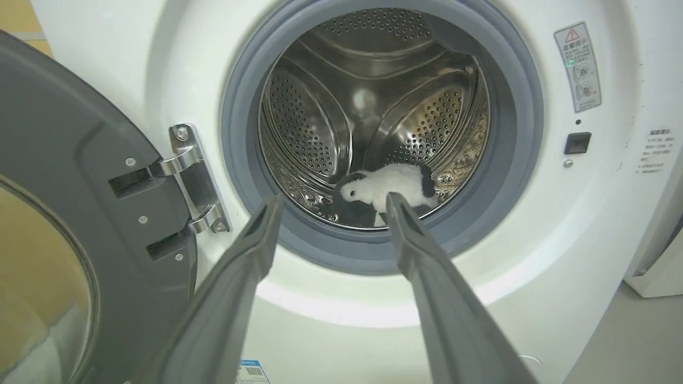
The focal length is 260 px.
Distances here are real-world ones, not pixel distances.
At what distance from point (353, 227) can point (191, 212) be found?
9.44 inches

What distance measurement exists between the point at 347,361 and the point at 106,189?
41.7 cm

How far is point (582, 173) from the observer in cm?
26.7

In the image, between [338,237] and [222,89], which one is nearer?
[222,89]

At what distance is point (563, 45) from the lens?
0.714ft

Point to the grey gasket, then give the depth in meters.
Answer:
(243,160), 0.295 meters

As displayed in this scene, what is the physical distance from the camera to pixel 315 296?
1.266 feet

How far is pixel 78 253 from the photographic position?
21.9 centimetres

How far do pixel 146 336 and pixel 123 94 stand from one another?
257mm

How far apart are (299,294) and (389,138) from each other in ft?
1.402

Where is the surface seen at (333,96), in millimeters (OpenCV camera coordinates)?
(-11, -214, 620)

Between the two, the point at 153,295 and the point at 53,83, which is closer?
the point at 53,83

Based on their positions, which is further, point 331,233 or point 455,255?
point 331,233

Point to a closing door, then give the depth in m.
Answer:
(64, 213), 0.207 m

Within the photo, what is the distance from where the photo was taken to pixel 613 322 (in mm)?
533

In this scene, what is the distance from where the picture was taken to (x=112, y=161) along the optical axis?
22.2 centimetres

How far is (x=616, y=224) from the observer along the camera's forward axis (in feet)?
0.888

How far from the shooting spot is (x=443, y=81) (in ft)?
1.916

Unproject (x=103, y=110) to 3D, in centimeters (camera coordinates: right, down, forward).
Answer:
(-20.1, -6.5, 21.6)

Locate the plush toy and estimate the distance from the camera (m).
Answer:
(392,183), 0.519 m
